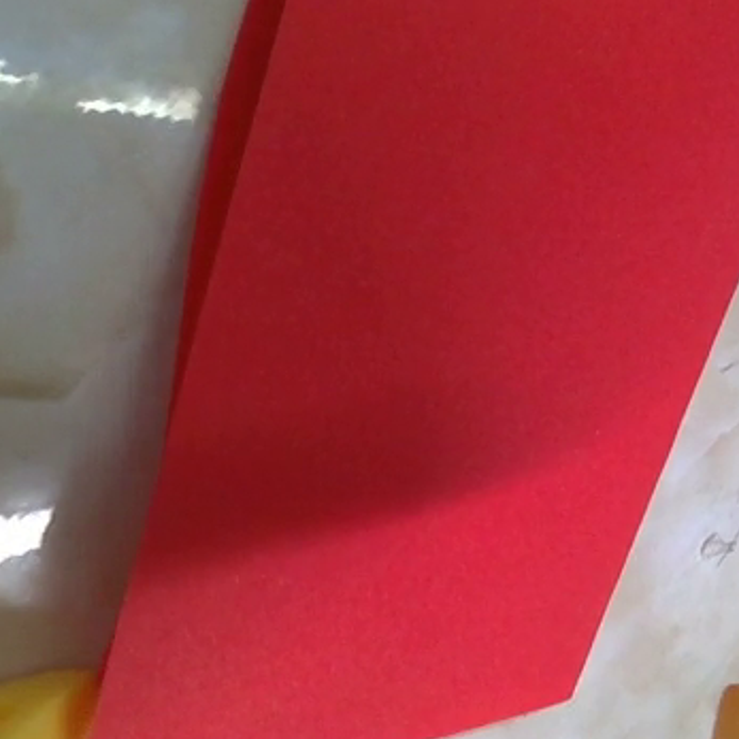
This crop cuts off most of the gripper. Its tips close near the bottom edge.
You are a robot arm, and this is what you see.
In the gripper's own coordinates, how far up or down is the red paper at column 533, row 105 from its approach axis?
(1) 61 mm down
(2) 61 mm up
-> (2) 61 mm up
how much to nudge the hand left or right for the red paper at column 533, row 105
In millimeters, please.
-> 14 mm right
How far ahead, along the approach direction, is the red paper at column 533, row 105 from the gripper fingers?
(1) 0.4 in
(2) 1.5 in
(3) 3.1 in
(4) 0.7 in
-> (2) 1.5 in
